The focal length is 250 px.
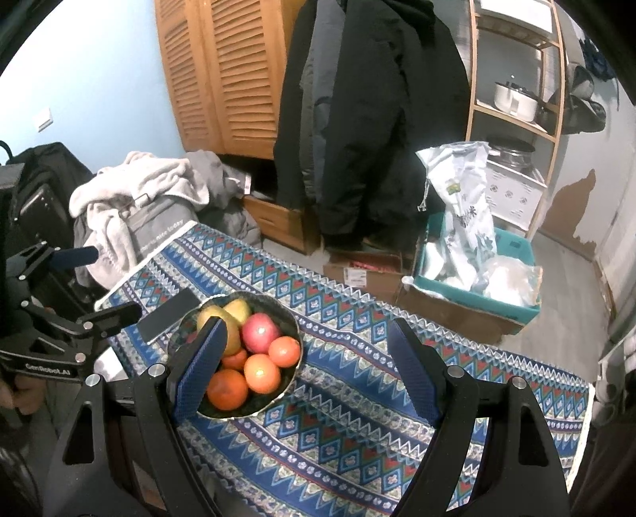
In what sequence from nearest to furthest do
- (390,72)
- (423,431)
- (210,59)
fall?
(423,431), (390,72), (210,59)

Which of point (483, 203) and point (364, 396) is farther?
point (483, 203)

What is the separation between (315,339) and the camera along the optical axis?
1.327ft

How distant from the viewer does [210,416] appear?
10.63 inches

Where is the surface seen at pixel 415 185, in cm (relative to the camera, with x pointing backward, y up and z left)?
(-54.5, 17.5, -26.5)

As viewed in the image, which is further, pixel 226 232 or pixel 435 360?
pixel 226 232

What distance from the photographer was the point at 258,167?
109.6 cm

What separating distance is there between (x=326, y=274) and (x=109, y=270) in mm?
675

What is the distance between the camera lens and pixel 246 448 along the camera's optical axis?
27.0cm

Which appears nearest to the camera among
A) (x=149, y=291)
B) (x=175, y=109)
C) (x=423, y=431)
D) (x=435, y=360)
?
(x=435, y=360)

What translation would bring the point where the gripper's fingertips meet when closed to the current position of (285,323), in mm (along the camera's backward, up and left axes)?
(-264, -72, 38)

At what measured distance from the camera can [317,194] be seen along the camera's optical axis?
66.4 centimetres

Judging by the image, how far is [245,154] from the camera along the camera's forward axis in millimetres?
869

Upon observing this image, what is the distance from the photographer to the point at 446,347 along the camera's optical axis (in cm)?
34.5

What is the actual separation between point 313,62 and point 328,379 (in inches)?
26.41

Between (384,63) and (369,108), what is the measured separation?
0.408 ft

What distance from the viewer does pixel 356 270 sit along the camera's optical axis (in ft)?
2.566

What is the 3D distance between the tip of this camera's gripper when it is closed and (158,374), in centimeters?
8.1

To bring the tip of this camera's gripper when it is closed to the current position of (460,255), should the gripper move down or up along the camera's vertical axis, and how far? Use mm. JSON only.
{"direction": "up", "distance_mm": 41}

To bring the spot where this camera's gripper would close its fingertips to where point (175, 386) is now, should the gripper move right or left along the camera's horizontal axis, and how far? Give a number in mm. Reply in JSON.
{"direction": "left", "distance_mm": 46}

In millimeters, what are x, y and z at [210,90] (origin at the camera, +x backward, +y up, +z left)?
(-743, 649, 380)

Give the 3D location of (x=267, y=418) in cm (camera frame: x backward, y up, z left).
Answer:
(-30.7, -24.2, 6.1)

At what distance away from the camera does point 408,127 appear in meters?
0.474

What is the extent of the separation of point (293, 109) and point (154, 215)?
0.481 metres

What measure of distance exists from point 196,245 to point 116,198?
34.3cm

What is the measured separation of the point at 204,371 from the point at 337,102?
0.559m

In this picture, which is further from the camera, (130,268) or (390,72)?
(130,268)
